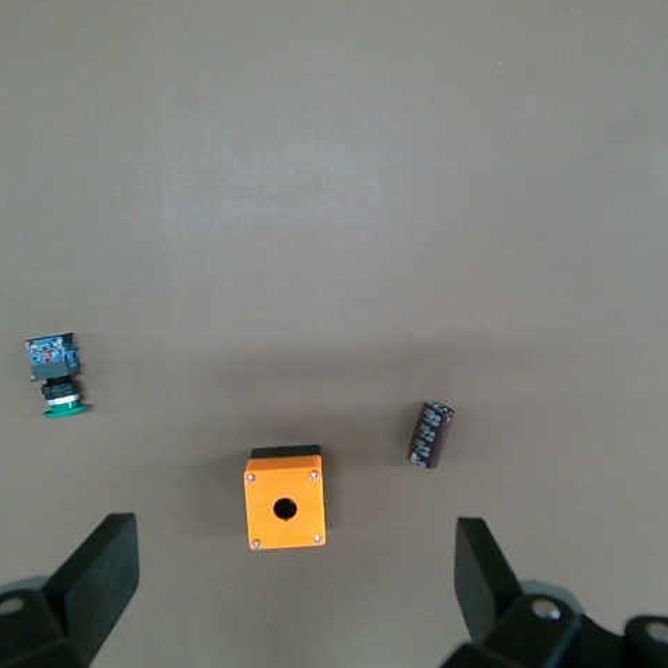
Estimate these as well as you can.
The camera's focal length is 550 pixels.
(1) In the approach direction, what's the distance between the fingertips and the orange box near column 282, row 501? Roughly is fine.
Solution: 34 cm
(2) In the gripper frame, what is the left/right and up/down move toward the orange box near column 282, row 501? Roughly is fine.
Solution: 4 cm to the left, 14 cm down
